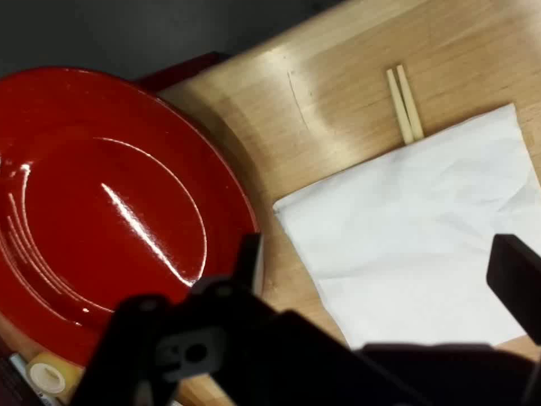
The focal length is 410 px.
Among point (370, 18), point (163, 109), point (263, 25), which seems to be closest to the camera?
point (370, 18)

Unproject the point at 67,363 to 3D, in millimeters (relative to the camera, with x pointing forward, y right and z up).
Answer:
(438, -205, -164)

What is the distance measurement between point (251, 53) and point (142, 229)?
0.553ft

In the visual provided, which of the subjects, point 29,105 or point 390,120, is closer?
point 390,120

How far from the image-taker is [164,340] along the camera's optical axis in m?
0.10

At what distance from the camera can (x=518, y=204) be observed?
25.3cm

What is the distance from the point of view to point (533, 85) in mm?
230

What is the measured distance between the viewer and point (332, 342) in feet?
0.28

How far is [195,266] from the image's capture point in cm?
34.7

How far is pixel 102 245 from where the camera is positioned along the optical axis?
365 mm

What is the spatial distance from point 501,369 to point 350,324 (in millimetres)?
245

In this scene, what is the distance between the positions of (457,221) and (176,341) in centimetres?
21.8

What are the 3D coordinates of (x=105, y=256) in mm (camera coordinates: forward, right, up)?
(368, -141, -46)

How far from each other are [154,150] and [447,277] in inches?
9.10

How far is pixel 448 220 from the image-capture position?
0.881 ft

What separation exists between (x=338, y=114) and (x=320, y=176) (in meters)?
0.04

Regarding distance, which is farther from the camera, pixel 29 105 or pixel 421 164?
pixel 29 105

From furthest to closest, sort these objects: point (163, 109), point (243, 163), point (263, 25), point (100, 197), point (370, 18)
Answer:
point (263, 25), point (100, 197), point (243, 163), point (163, 109), point (370, 18)

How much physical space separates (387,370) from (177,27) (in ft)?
3.64

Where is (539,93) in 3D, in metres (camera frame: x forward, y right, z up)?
(0.231, 0.157, 0.064)

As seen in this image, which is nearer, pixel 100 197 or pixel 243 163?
pixel 243 163

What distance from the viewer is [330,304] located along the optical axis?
319 millimetres

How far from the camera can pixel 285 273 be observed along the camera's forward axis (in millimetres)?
322
